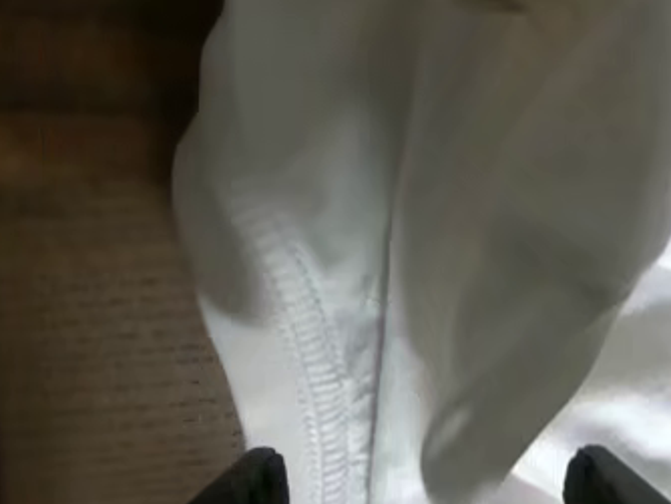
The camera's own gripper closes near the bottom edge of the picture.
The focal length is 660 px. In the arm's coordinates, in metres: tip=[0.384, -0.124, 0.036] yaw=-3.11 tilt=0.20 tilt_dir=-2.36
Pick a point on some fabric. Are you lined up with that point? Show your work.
Fabric: at (621, 175)
Going straight down, the gripper lands at: (396, 366)
Error right in the picture ≈ 0.040 m
Error up in the picture ≈ 0.039 m
Picture right, in the arm's axes = (cos(yaw), sin(yaw)) = (cos(-3.11), sin(-3.11)) = (-1.000, -0.032)
Picture up, in the arm's axes = (-sin(yaw), cos(yaw)) = (0.032, -1.000)
Move = error right × picture right + error up × picture up = 0.040 × (-1.000, -0.032) + 0.039 × (0.032, -1.000) = (-0.039, -0.040) m
Target = tip + move = (0.384, -0.124) + (-0.039, -0.040) = (0.345, -0.164) m
Distance to move = √((-0.039)² + (-0.040)²) = 0.056 m
Lined up (within 0.02 m)? 0.056 ≥ 0.02, so no
